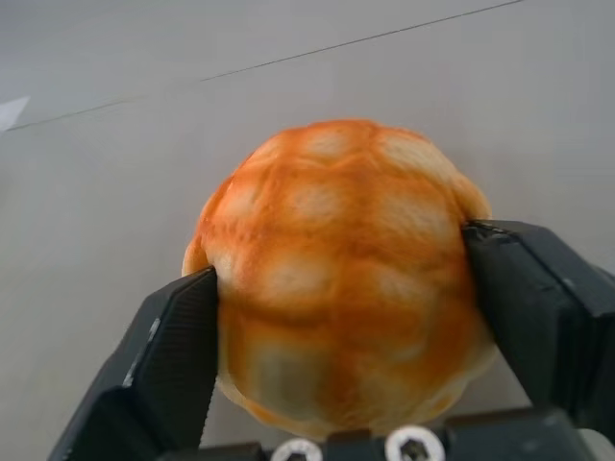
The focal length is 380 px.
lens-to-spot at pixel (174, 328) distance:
7.3 centimeters.
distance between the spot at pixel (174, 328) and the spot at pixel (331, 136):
5.6 centimeters.
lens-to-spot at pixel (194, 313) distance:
8.0 centimeters.
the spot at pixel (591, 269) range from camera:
6.2 centimeters.
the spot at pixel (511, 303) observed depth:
7.3 centimeters.
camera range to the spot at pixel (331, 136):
9.2 centimeters.
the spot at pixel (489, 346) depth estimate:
8.6 centimeters.
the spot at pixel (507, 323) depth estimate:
7.5 centimeters.
